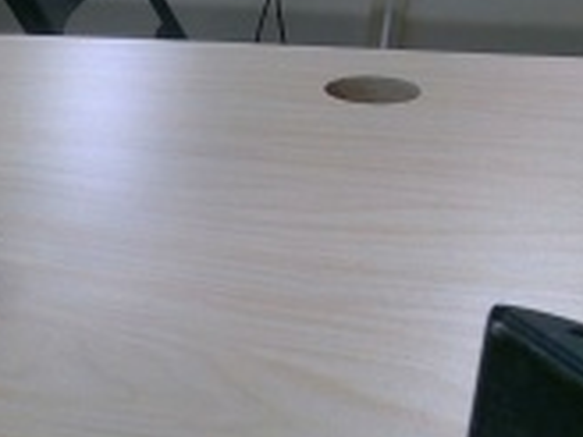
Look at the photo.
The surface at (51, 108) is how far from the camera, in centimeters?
41 cm
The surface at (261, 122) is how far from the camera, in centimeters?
39 cm
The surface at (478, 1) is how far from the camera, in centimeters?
159 cm
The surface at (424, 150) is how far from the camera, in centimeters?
37 cm
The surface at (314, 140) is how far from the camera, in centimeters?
38 cm
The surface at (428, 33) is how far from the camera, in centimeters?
162 cm
